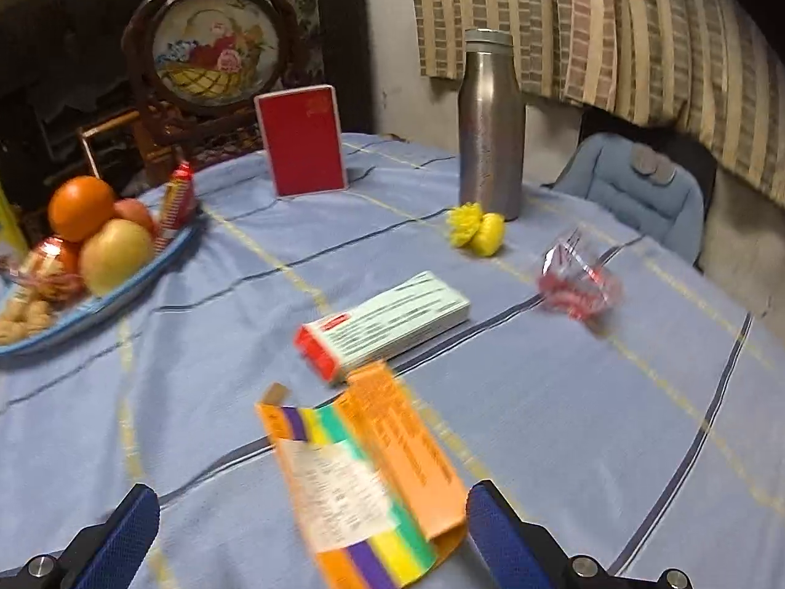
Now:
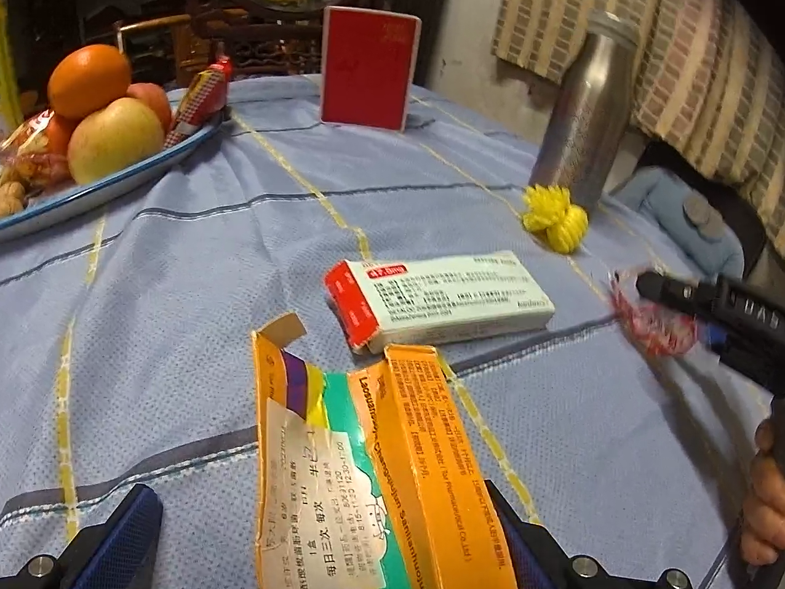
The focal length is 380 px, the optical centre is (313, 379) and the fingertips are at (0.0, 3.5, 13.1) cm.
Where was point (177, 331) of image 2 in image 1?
[201, 390]
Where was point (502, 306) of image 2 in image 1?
[423, 317]
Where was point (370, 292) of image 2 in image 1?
[326, 342]
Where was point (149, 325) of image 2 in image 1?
[180, 389]
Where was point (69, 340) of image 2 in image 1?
[126, 410]
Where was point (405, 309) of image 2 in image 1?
[353, 345]
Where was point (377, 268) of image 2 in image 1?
[326, 323]
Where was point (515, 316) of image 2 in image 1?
[436, 321]
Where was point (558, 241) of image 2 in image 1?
[481, 248]
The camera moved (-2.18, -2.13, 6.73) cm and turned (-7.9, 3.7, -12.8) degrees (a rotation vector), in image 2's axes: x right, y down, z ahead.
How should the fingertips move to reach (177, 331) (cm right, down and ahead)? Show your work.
Same point in image 1: (201, 390)
Lens distortion: small
With the camera's turn undone = (201, 390) rotated by (7.9, -3.7, 12.8) degrees = (179, 309)
Parallax in y = 309 - 331 = -22 px
Pixels from centre = 309 - 379 = -70 px
Depth = (focal length * move down - pixels from centre * move ahead) / parallax = (380 * (-2.13) - (-70) * 6.73) / (-22) = (-809.4 - (-471.1)) / (-22) = -338.3 / (-22) = 15.4 cm
Right of the camera ~ -5.8 cm
Down from the camera ~ -2.1 cm
From the fingertips = (right, down, depth) - fingertips = (-5.8, -2.1, 15.4) - (0.0, 3.5, 13.1) = (-5.8, -5.6, 2.3) cm
Between the fingers? no
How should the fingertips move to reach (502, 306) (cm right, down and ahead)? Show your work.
Same point in image 1: (423, 317)
Lens distortion: too large to triangulate
Depth ~ 15.4 cm
Right of the camera ~ 8.5 cm
Down from the camera ~ -3.3 cm
From the fingertips = (right, down, depth) - fingertips = (8.5, -3.3, 15.4) - (0.0, 3.5, 13.1) = (8.5, -6.8, 2.3) cm
Between the fingers? no
